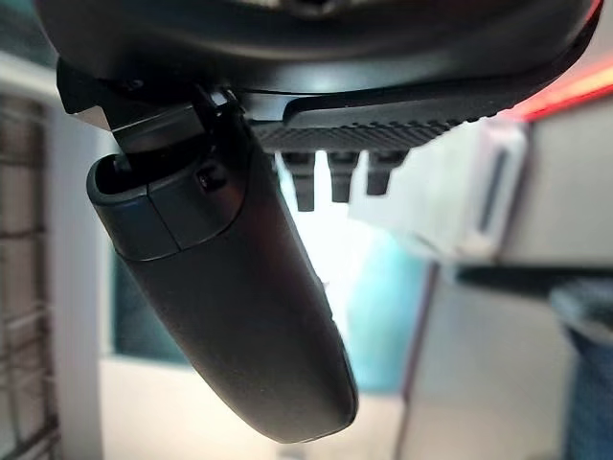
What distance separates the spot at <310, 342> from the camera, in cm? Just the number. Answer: 7.0
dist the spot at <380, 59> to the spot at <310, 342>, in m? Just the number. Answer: 0.060
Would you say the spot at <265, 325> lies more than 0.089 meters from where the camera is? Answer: Nope.
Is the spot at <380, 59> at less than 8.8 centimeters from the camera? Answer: Yep.
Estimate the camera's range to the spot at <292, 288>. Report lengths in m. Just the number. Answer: 0.065
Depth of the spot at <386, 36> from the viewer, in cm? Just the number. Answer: 4.4
